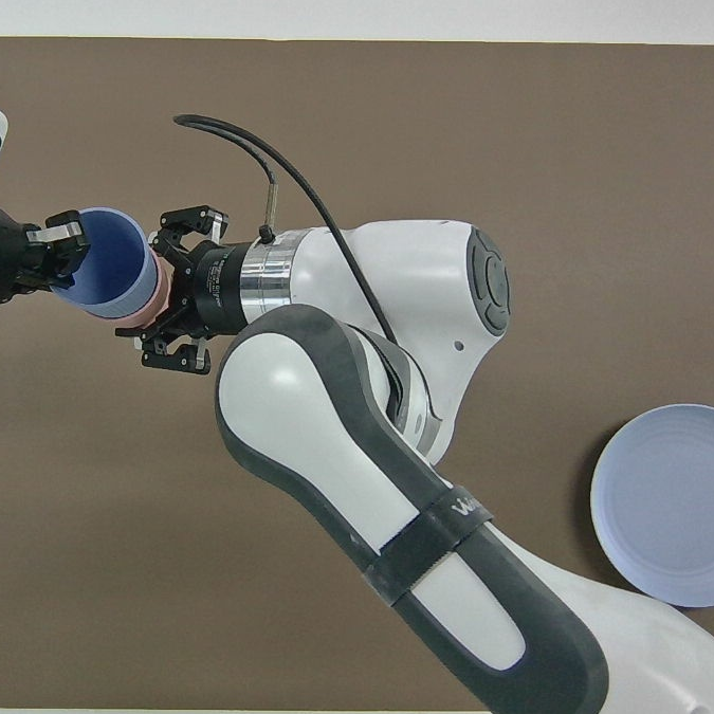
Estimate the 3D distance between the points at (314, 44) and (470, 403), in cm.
47.7
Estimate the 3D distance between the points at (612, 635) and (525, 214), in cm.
64.7
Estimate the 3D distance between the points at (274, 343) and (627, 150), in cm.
70.1
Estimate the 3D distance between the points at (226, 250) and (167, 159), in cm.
36.8
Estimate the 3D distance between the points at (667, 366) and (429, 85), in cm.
44.1
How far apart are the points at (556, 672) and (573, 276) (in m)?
0.654
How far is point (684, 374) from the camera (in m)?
0.852
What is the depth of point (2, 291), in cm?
44.9
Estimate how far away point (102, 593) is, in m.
0.824
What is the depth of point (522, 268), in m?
0.871
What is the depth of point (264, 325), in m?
0.405
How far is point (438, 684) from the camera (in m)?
0.814
